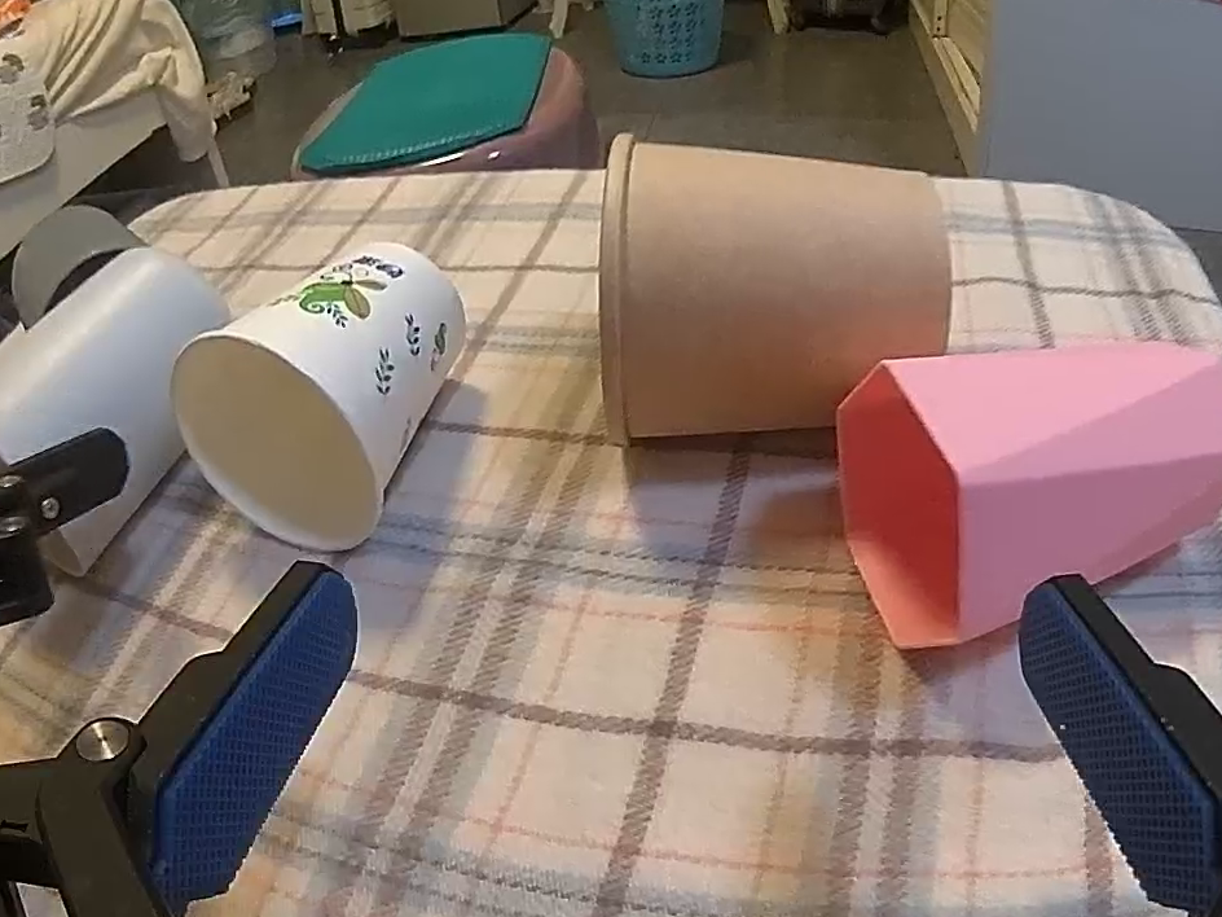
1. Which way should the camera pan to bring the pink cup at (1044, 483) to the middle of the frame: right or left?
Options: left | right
right
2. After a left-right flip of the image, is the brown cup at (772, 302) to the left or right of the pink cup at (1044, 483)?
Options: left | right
right
